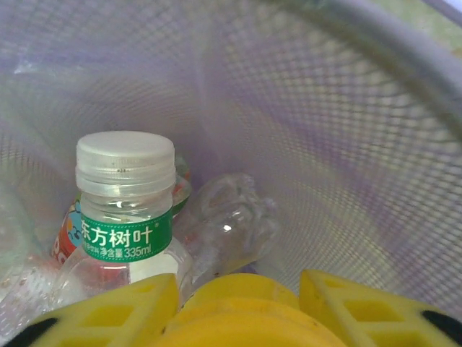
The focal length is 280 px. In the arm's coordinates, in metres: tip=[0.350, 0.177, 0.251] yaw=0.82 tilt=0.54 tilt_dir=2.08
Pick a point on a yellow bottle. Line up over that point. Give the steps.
Yellow bottle: at (231, 319)
Going straight down, the gripper lands at: (238, 284)
Gap right in the picture ~ -0.008 m
Gap up in the picture ~ 0.004 m
Picture right, in the arm's axes = (cos(yaw), sin(yaw)) = (cos(0.82), sin(0.82)) = (0.682, 0.731)
Picture up, in the arm's axes = (-sin(yaw), cos(yaw)) = (-0.731, 0.682)
Move = gap right * picture right + gap up * picture up = -0.008 * (0.682, 0.731) + 0.004 * (-0.731, 0.682) = (-0.008, -0.003) m
Target = tip + move = (0.350, 0.177) + (-0.008, -0.003) = (0.342, 0.174) m
Distance to move = sqrt((-0.008)**2 + (-0.003)**2) = 0.009 m
Lined up before the move (within 0.02 m)? 0.009 < 0.02, so yes
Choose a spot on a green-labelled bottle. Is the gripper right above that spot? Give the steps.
Green-labelled bottle: at (126, 217)
Going straight down, the gripper lands at: (238, 284)
Gap right in the picture ~ -0.040 m
Gap up in the picture ~ 0.021 m
Picture right, in the arm's axes = (cos(yaw), sin(yaw)) = (cos(0.82), sin(0.82)) = (0.682, 0.731)
Picture up, in the arm's axes = (-sin(yaw), cos(yaw)) = (-0.731, 0.682)
Move = gap right * picture right + gap up * picture up = -0.040 * (0.682, 0.731) + 0.021 * (-0.731, 0.682) = (-0.043, -0.015) m
Target = tip + move = (0.350, 0.177) + (-0.043, -0.015) = (0.307, 0.162) m
Distance to move = sqrt((-0.043)**2 + (-0.015)**2) = 0.046 m
Lined up (within 0.02 m)? 0.046 >= 0.02, so no
